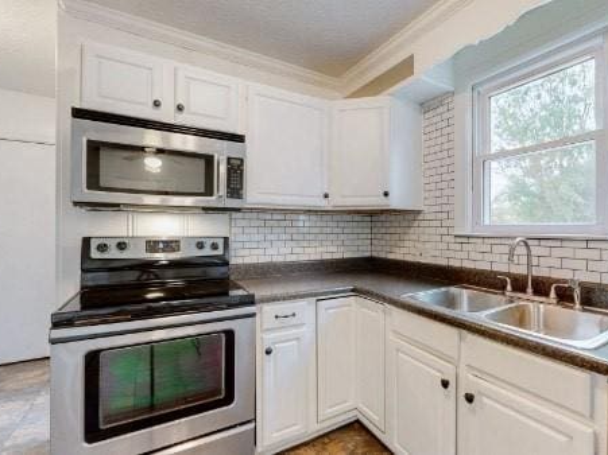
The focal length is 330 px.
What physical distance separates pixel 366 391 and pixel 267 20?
230 centimetres

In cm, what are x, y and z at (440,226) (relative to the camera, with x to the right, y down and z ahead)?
(96, 0, 220)

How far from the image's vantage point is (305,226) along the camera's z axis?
263 centimetres

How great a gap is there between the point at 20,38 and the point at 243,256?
2.02 m

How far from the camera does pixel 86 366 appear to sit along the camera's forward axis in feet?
4.73

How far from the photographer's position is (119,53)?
185 cm

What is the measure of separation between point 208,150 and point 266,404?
1428 millimetres

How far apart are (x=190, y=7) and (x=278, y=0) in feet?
1.68

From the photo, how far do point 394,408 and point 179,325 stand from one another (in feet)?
3.82

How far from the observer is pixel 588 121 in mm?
1432

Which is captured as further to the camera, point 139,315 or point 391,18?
point 391,18

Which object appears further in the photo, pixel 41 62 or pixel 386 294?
pixel 41 62

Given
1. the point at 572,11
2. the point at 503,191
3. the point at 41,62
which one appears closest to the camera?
the point at 572,11

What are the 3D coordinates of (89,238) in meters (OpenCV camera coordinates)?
(-1.15, 0.06, 1.95)

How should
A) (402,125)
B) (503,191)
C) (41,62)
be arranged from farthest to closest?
(41,62), (402,125), (503,191)

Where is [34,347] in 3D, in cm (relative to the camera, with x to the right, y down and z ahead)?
(-246, 112, 337)

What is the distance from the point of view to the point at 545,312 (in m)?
1.42

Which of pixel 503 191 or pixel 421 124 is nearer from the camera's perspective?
pixel 503 191

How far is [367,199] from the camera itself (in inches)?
89.7

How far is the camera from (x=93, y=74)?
1807 mm

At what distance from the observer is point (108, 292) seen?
1.84 meters

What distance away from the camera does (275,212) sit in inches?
99.1

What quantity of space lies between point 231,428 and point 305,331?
58cm
